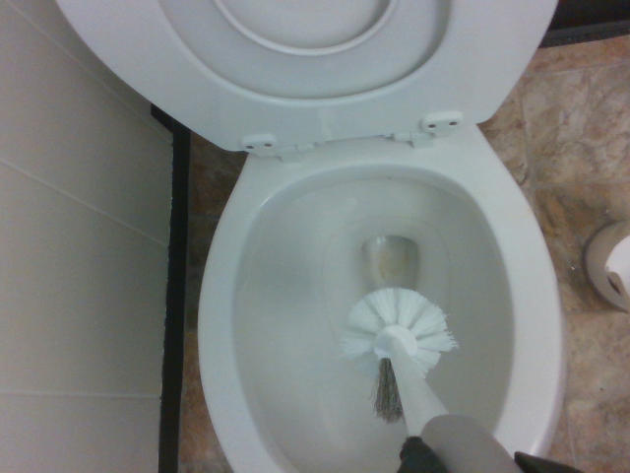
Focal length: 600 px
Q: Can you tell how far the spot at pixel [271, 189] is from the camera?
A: 0.640 meters
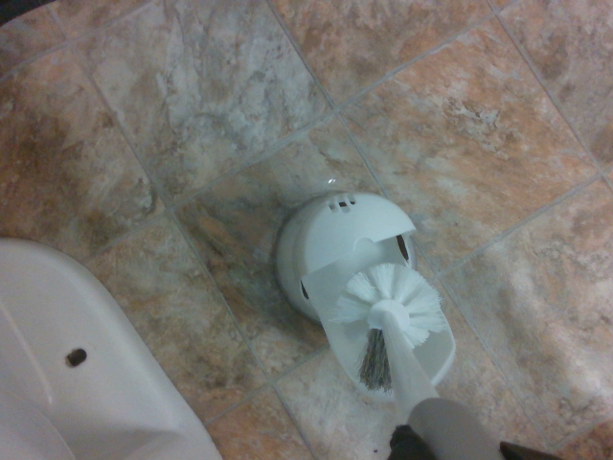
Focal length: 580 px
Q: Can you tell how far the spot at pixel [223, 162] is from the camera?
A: 0.581 meters
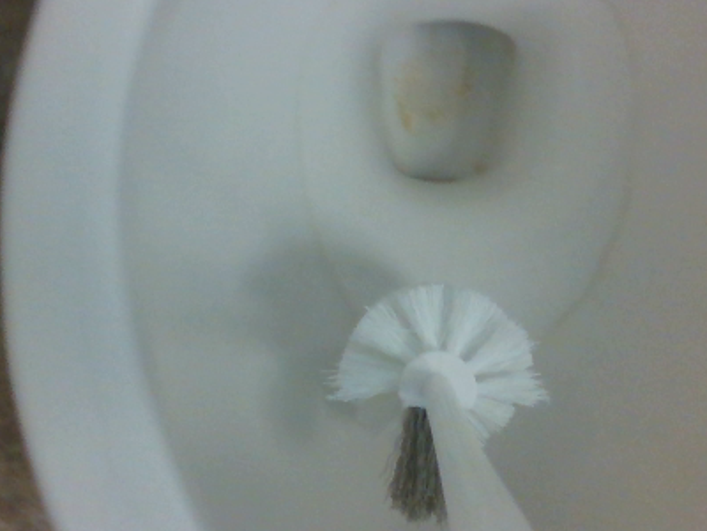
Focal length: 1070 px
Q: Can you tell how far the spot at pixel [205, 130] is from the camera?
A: 0.425 meters
